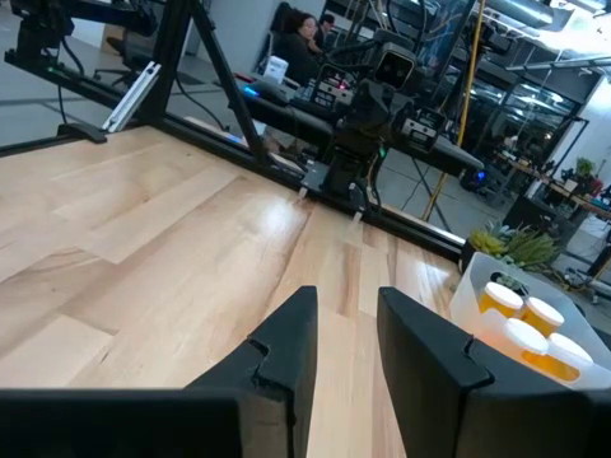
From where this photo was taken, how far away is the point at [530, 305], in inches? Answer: 19.3 inches.
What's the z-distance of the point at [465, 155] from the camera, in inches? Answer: 46.3 inches.
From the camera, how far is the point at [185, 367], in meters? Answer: 0.293 meters.
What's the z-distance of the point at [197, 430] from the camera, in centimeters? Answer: 3.5 centimeters.
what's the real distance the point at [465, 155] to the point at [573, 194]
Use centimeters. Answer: 404.7 centimeters.
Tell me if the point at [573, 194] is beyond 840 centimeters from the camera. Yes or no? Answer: No.
